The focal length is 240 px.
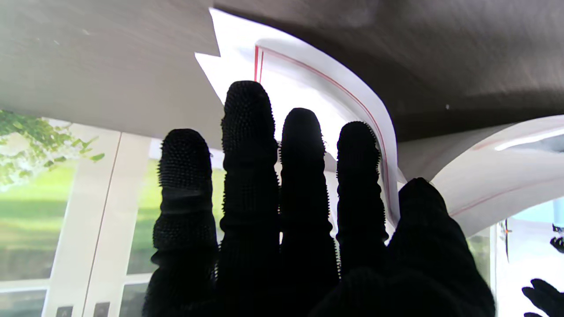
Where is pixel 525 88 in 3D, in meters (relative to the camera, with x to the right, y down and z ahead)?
(0.115, -0.033, 0.114)

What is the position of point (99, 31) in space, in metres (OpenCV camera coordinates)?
(-0.086, -0.057, 0.109)

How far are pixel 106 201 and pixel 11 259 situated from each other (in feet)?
0.386

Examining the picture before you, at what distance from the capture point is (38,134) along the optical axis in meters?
0.323

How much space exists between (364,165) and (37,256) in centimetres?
43.5

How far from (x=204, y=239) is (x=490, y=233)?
110.5 cm

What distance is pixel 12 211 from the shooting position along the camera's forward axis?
0.302 meters

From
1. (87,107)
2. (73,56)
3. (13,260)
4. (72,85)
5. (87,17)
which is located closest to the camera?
(87,17)

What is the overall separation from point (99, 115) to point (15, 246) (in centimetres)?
20.8

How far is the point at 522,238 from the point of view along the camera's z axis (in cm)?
186.7

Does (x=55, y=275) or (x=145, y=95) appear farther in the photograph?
(x=55, y=275)

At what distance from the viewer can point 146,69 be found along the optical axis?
14.6cm

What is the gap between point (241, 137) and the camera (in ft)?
0.292

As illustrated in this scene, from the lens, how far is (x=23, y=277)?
0.299 meters

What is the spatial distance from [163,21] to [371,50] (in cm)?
8.8

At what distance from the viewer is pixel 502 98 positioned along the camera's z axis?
128 mm

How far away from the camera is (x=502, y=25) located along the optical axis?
3.08 inches

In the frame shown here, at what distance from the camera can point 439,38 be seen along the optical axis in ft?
0.292

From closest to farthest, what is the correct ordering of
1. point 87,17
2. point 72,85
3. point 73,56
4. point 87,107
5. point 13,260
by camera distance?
point 87,17 → point 73,56 → point 72,85 → point 87,107 → point 13,260

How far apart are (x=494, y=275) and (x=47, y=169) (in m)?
1.255

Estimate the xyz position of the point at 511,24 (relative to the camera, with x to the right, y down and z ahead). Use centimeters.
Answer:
(7.3, -4.3, 7.7)

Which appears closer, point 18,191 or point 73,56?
point 73,56

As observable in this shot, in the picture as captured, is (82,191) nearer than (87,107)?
No
